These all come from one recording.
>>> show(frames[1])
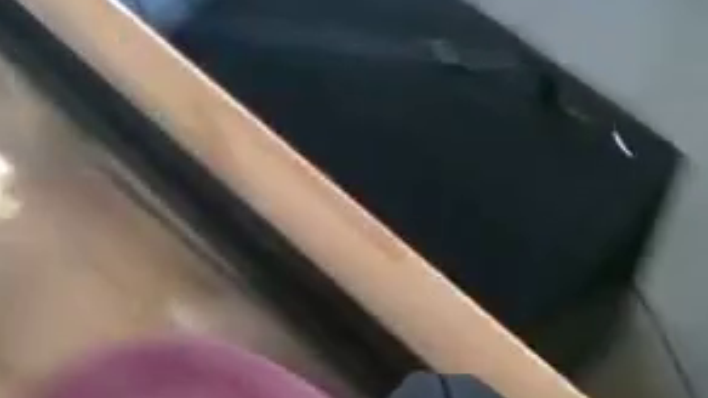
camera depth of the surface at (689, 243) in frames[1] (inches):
42.0
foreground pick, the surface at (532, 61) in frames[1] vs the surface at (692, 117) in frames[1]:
surface at (532, 61) in frames[1]
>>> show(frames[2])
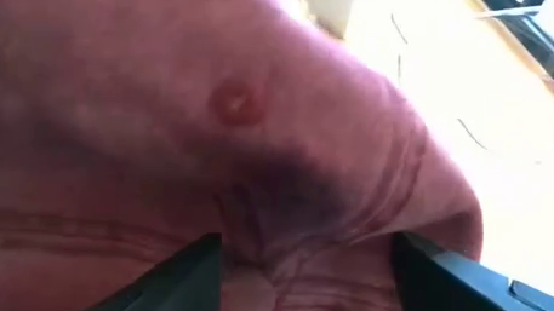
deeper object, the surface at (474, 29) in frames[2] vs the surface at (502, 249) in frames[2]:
surface at (474, 29) in frames[2]
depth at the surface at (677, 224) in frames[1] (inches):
42.5
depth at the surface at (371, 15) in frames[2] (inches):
19.9
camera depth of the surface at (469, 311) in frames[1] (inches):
10.3
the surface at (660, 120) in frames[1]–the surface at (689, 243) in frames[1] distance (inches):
7.4
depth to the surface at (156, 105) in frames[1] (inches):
12.2
